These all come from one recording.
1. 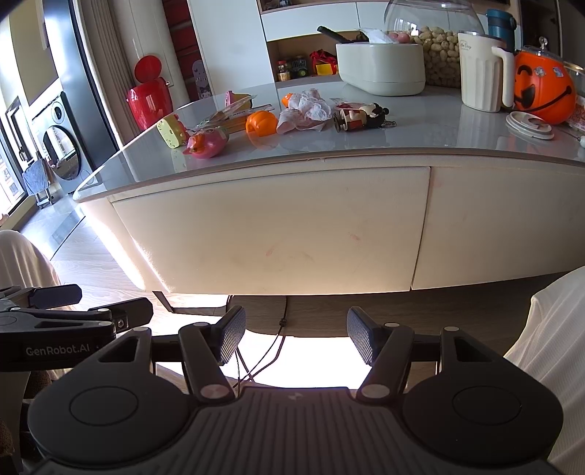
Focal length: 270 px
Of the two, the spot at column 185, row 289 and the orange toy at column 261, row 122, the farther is the spot at column 185, row 289.
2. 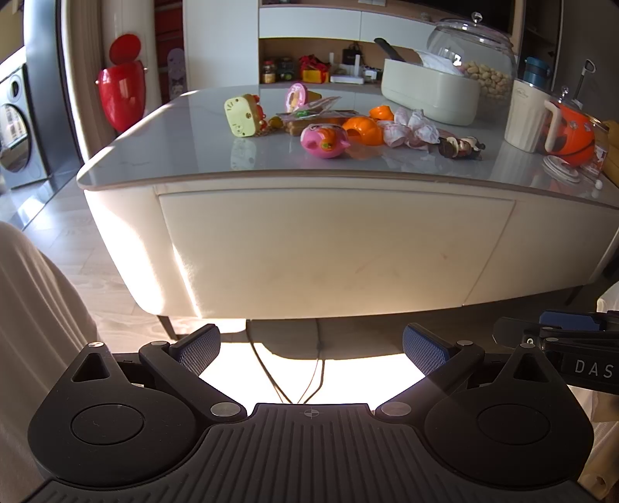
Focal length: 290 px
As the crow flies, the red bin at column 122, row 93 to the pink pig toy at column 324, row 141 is 137 cm.
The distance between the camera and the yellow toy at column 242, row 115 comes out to 31 cm.
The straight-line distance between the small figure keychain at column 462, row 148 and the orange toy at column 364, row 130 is 13 cm.
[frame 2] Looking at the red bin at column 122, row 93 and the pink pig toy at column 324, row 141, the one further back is the red bin.
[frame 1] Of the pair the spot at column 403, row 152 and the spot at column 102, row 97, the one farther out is the spot at column 102, row 97.
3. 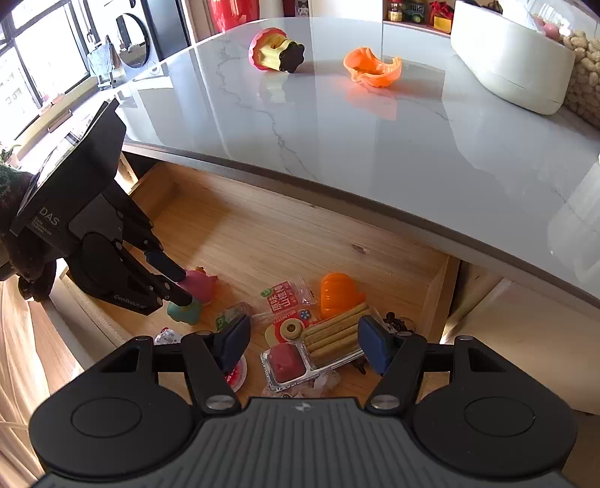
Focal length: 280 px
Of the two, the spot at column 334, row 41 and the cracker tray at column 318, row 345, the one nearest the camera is the cracker tray at column 318, row 345.
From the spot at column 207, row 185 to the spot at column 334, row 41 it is 30 cm.
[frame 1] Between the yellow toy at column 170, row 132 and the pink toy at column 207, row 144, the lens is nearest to the pink toy.
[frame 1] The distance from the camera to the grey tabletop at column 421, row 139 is 26 cm.
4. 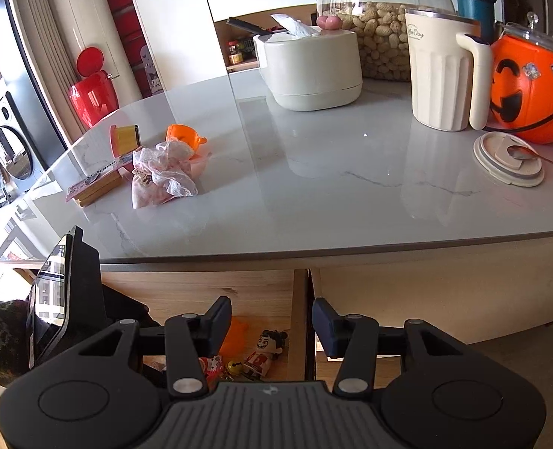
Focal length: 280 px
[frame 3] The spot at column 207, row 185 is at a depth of 35 cm.
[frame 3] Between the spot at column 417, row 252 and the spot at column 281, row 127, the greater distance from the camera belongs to the spot at column 417, row 252.
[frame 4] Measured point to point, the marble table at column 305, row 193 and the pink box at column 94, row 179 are 25 cm apart.
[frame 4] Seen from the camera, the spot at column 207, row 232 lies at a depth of 21 cm.
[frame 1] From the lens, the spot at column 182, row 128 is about 36 cm away.
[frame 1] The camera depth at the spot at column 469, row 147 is 23 cm.
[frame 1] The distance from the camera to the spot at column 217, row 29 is 122 cm.
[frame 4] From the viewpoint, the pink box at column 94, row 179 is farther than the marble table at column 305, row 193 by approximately 6 cm.
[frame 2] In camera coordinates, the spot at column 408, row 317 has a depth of 60 cm.
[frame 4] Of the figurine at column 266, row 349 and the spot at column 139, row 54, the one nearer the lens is the figurine at column 266, row 349.
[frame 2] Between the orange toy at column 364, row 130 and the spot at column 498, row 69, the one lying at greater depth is the spot at column 498, row 69.
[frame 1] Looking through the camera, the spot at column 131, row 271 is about 46 cm away.
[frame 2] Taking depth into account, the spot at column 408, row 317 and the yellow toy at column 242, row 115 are 51 cm apart.
